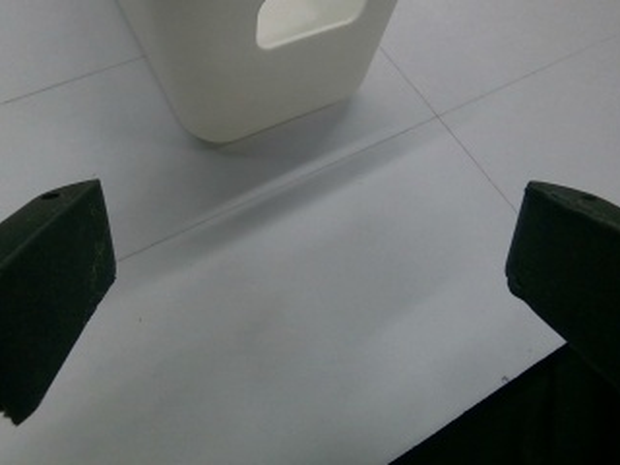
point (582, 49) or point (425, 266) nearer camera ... Point (425, 266).
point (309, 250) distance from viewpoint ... 0.167 metres.
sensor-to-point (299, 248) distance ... 0.167 metres.
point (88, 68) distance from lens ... 0.189 metres.
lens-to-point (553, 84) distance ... 0.220 metres.
